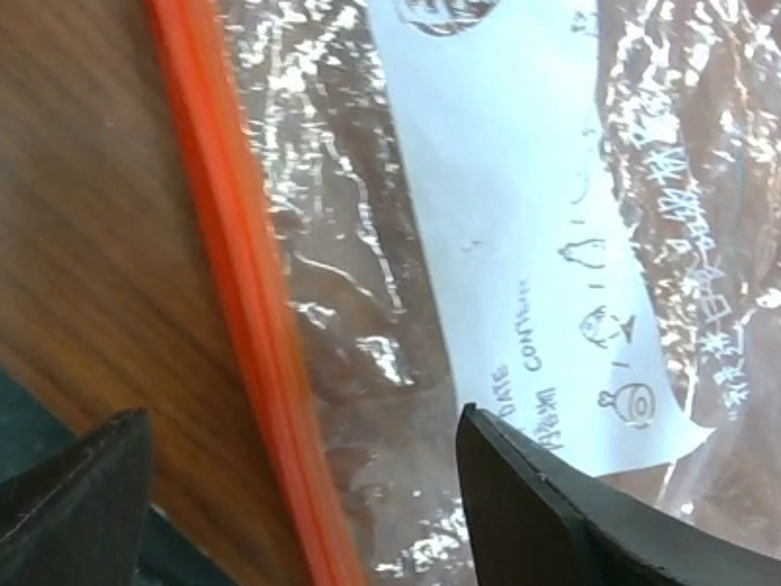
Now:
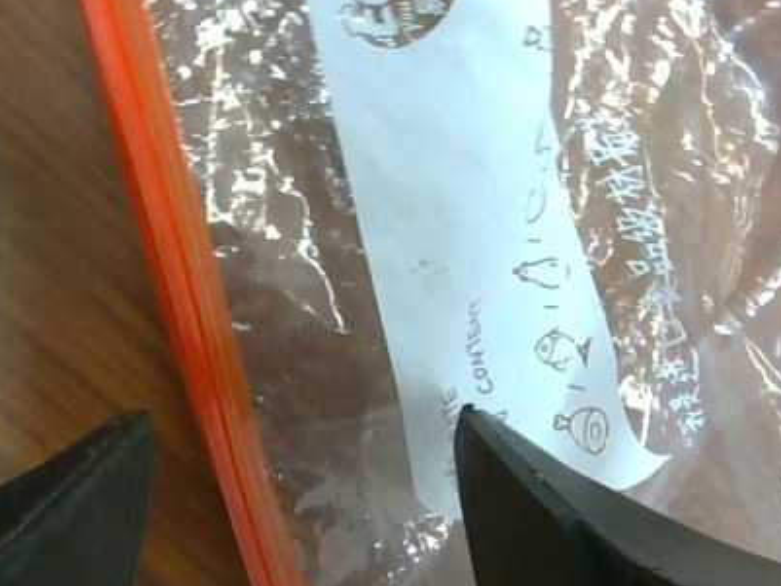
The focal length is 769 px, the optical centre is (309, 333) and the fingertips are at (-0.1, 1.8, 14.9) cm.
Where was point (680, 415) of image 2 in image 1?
[724, 388]
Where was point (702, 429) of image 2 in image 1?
[745, 402]
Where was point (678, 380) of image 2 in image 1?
[723, 353]
